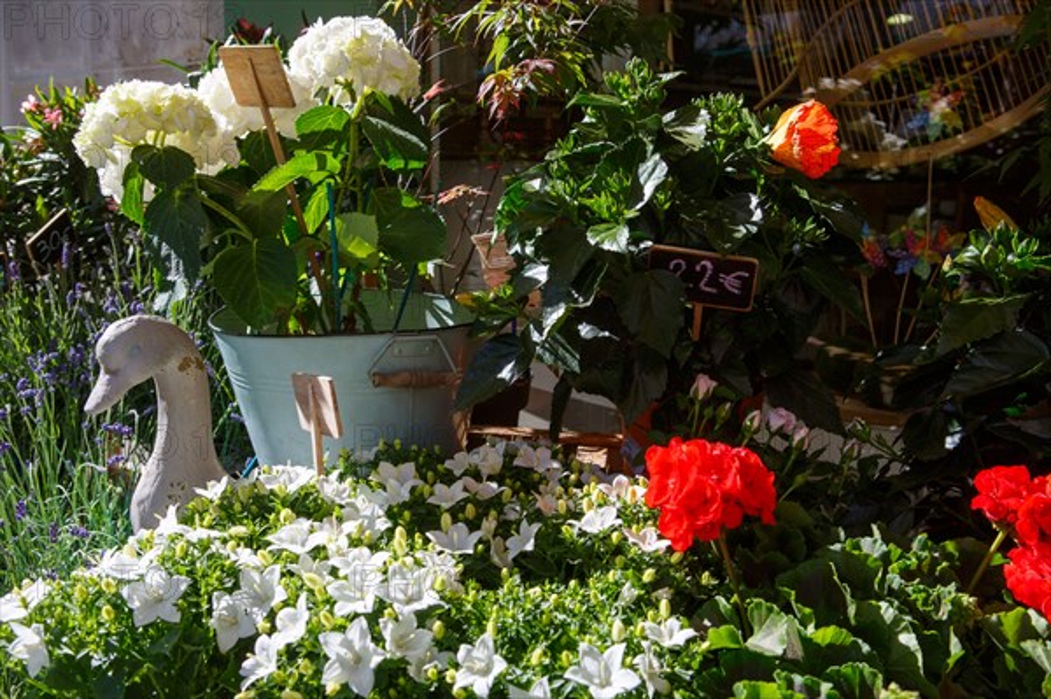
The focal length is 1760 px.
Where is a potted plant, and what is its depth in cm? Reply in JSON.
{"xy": [300, 228], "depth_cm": 250.8}
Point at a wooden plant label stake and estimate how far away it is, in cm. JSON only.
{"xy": [263, 93], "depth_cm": 236.7}
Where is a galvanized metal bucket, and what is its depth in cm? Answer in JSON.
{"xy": [358, 374], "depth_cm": 236.0}
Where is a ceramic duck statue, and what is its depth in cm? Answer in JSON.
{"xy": [174, 410], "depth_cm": 233.5}
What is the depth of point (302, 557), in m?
1.965
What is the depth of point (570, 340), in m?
2.357
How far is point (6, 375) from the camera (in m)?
3.155
